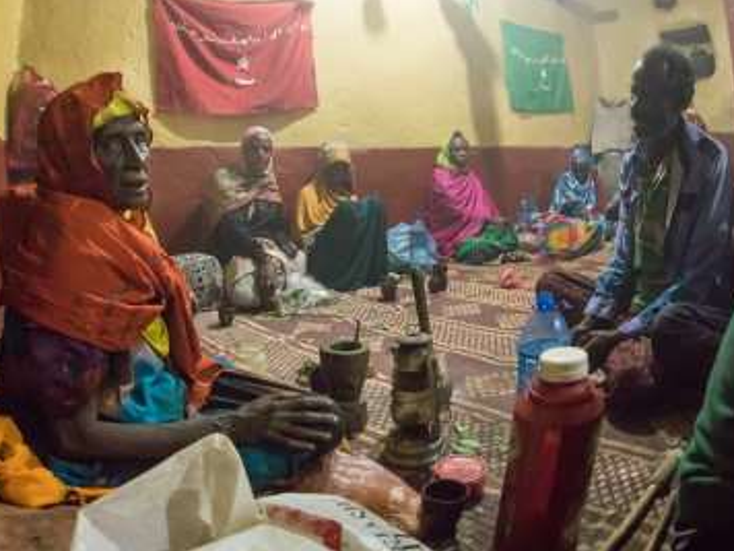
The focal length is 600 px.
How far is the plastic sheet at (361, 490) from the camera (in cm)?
173.0
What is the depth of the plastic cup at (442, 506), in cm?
166.0
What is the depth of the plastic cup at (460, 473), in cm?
193.2
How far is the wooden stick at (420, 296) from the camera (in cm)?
210.0
